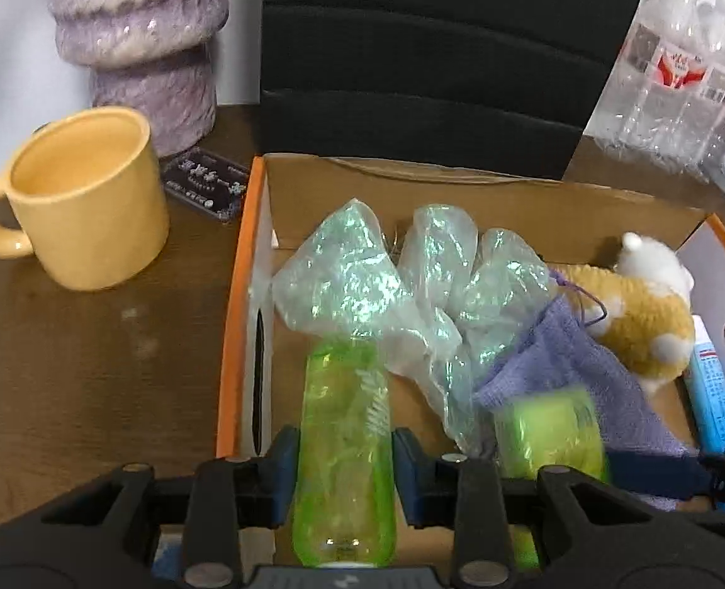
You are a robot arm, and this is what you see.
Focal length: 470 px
The pack at (549, 439) is how far from the yellow mug at (84, 201)? Use a full sentence.
The segment joining the yellow mug at (84, 201) and the pack at (549, 439) has a length of 24.3cm.

Which is nearest the camera out of the yellow mug at (84, 201) and the black bag at (447, 5)? Use a full sentence.
Comparing how far the yellow mug at (84, 201) and the black bag at (447, 5) are from the camera, the nearer is the yellow mug.

how far the yellow-white plush toy at (644, 301) from the orange-rimmed cardboard box at (233, 338)
Use a full sentence.
The Euclidean distance from the yellow-white plush toy at (644, 301) to the orange-rimmed cardboard box at (233, 338) measures 21.5cm.

How do the pack at (549, 439) and the yellow-white plush toy at (644, 301) compare, which is closer to the camera? Use a full sentence.
Out of the pack at (549, 439) and the yellow-white plush toy at (644, 301), closest to the camera is the pack.

